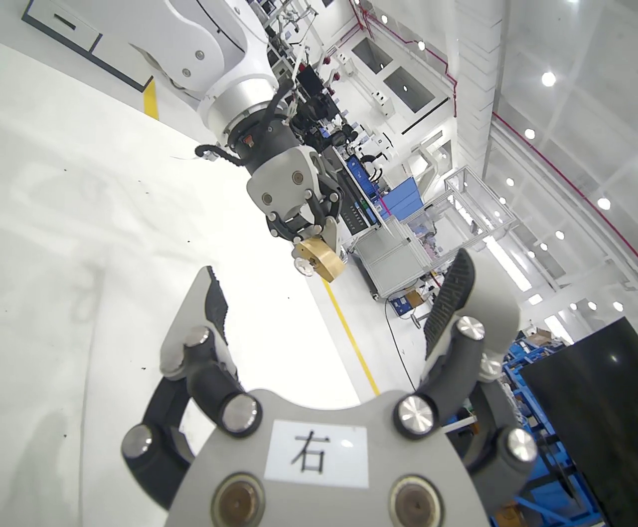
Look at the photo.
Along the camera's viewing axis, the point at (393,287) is 10.2 ft out.
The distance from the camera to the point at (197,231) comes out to 1.3 ft.
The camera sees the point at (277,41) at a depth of 15.7 ft.
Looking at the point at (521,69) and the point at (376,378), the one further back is the point at (521,69).
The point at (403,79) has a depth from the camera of 18.6 ft.
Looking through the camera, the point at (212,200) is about 1.6 ft away.
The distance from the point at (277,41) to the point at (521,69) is 15.0 ft.
